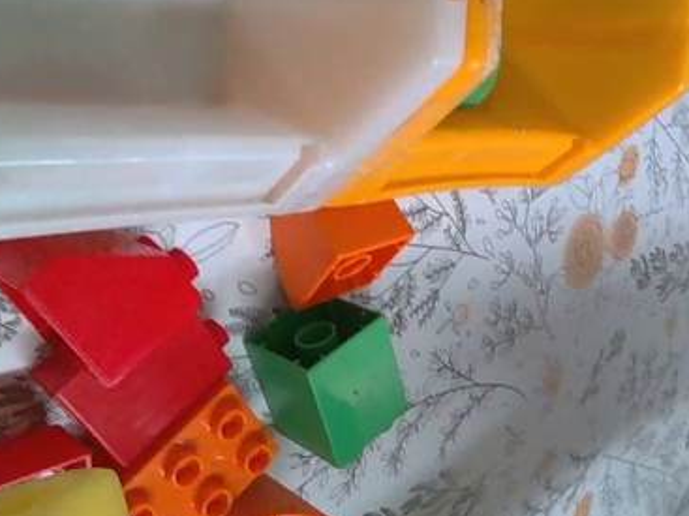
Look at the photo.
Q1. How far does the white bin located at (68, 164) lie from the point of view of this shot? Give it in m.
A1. 0.142 m

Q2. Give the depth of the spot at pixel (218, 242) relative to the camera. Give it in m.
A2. 0.218 m

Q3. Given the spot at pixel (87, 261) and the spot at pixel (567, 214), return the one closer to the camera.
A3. The spot at pixel (87, 261)

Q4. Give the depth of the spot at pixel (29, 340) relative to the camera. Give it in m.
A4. 0.188 m

